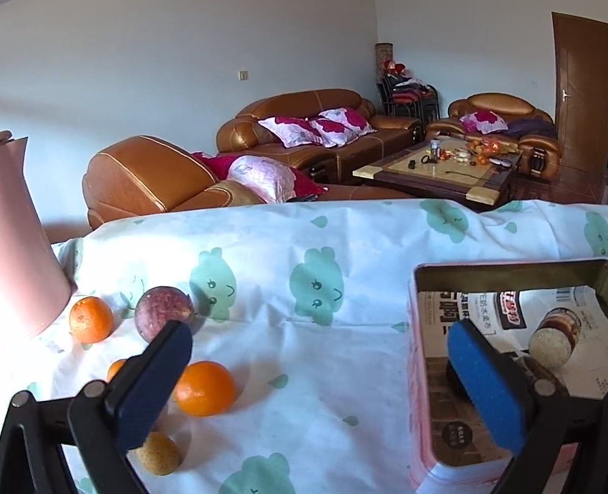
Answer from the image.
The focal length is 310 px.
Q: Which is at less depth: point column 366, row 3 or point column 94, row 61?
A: Point column 94, row 61 is nearer.
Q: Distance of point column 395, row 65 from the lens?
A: Approximately 354 cm.
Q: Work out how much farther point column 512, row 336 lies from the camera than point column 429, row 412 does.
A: Point column 512, row 336 is 7 cm farther back.
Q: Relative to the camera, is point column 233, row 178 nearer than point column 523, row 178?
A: yes
